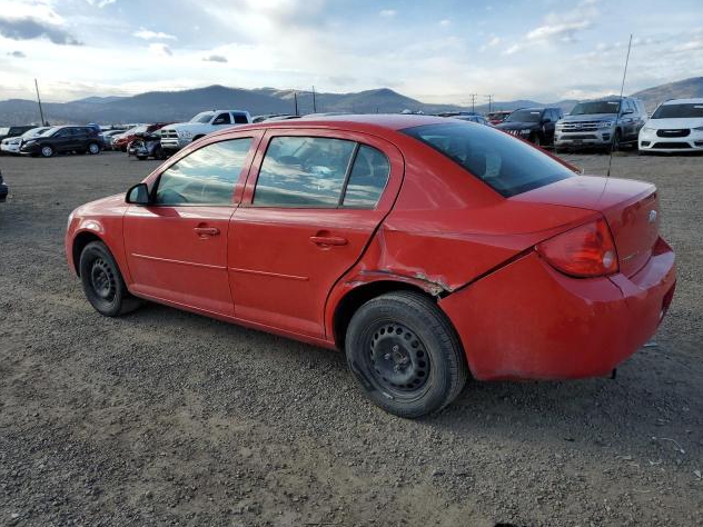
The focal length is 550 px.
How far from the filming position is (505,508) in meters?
2.37

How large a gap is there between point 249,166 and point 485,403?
6.84 ft

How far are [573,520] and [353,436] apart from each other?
1133 mm

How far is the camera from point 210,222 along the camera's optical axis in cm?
369

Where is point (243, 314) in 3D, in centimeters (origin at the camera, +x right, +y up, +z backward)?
(-72, -34, -370)

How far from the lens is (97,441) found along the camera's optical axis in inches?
116

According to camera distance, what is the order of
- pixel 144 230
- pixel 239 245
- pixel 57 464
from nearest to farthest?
pixel 57 464 → pixel 239 245 → pixel 144 230

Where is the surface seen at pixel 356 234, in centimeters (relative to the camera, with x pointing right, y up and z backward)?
(3, 16, -299)

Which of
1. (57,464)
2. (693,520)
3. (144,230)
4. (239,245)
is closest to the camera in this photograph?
(693,520)

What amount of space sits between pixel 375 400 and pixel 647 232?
1.73 metres

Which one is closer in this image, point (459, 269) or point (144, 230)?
point (459, 269)

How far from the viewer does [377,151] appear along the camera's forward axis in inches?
122

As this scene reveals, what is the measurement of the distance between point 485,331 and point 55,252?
6.53 m

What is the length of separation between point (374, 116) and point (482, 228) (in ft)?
4.24

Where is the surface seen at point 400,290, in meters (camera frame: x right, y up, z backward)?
(0.27, -0.15, -2.97)

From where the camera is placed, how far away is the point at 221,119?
24.4m

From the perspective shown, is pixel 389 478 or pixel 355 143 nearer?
pixel 389 478

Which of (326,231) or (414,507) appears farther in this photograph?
(326,231)

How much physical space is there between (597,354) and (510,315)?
1.39 feet

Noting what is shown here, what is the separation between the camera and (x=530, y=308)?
2528mm

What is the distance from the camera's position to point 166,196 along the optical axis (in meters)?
4.13

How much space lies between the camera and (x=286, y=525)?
91.3 inches

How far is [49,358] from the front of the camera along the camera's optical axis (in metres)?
4.04
